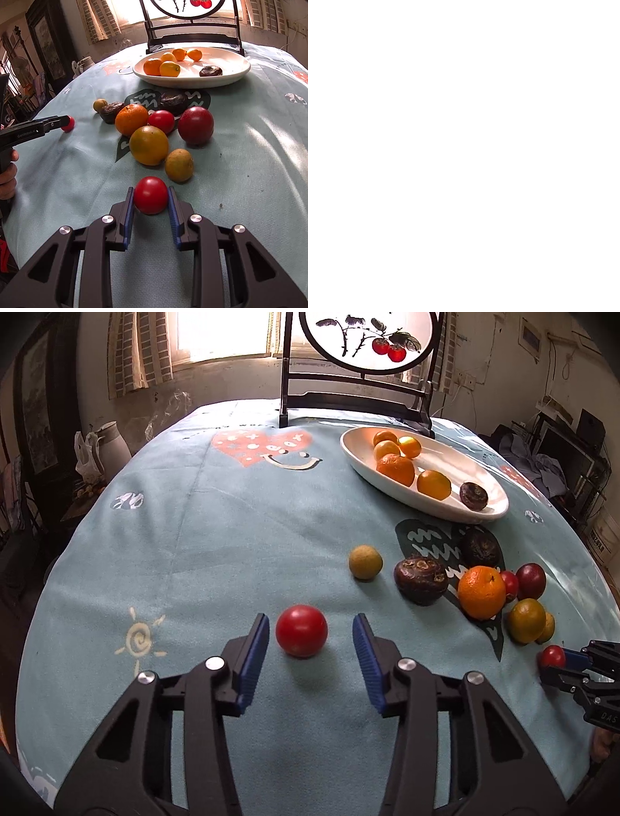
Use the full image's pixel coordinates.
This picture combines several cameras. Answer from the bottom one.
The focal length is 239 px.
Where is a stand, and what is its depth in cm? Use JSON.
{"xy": [287, 401], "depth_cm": 43.2}
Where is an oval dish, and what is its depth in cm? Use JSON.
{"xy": [493, 494], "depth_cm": 27.2}
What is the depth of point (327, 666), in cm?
13.2
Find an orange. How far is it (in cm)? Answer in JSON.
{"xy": [482, 592], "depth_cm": 14.5}
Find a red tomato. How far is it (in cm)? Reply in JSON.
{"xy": [300, 636], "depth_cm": 12.3}
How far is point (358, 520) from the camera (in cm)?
22.3
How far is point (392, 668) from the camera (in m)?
0.075
